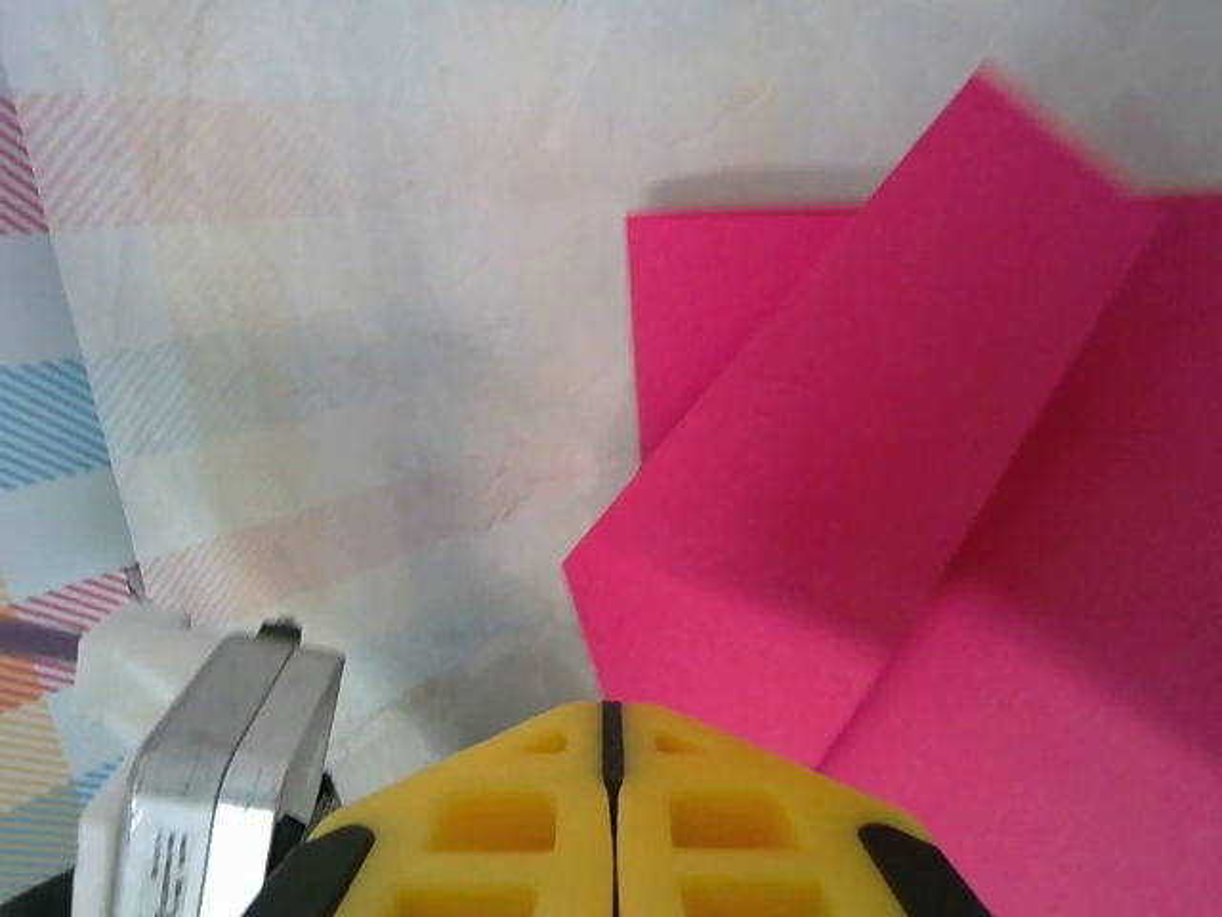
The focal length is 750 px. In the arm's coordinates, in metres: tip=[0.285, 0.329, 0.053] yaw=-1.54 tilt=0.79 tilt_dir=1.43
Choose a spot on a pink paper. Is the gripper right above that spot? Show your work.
Pink paper: at (944, 344)
Spot straight below the gripper: (805, 610)
Error right in the image ≈ 0.020 m
Error up in the image ≈ 0.047 m
Image right, in the arm's axes = (cos(yaw), sin(yaw)) = (cos(-1.54), sin(-1.54)) = (0.031, -1.000)
Image up, in the arm's axes = (-sin(yaw), cos(yaw)) = (1.000, 0.031)
Move = error right × image right + error up × image up = 0.020 × (0.031, -1.000) + 0.047 × (1.000, 0.031) = (0.048, -0.019) m
New position = tip + move = (0.285, 0.329) + (0.048, -0.019) = (0.333, 0.310) m
Length of the move = √(0.048² + (-0.019)²) = 0.052 m
Lined up (within 0.02 m)? 0.052 ≥ 0.02, so no
